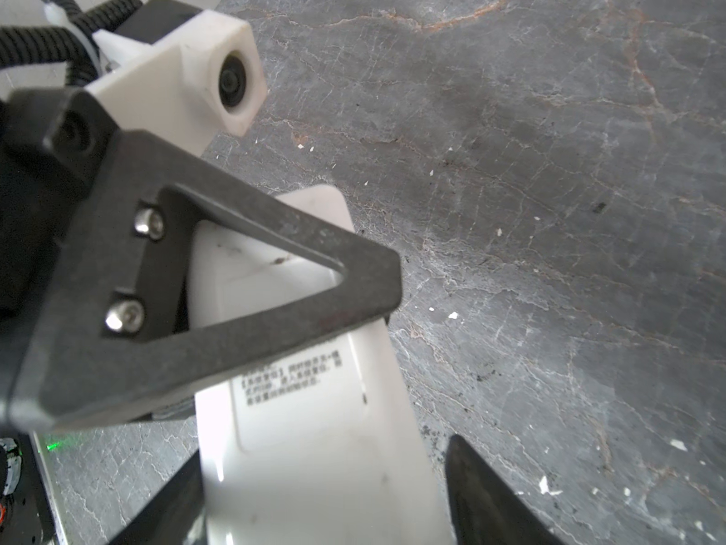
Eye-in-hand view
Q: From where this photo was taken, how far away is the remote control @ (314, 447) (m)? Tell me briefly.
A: It's about 0.070 metres away.
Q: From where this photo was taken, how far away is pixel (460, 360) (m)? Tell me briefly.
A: It's about 0.231 metres away.
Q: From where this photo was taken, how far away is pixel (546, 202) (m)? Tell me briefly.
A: It's about 0.239 metres away.
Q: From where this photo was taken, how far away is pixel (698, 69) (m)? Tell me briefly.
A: It's about 0.233 metres away.
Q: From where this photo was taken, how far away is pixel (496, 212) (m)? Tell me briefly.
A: It's about 0.247 metres away.
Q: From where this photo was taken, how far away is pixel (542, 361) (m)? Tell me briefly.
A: It's about 0.218 metres away.
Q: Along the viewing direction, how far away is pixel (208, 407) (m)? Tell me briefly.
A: The depth is 0.071 metres.
